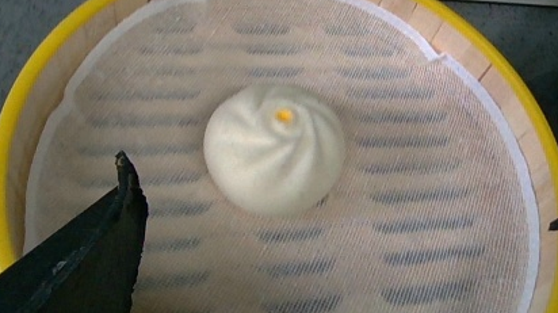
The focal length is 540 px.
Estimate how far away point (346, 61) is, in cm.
27.8
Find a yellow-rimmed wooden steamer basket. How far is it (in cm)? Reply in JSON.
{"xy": [397, 273], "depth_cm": 21.5}
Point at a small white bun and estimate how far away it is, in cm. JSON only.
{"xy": [274, 141], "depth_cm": 20.2}
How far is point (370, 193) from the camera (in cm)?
23.6
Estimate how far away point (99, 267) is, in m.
0.081
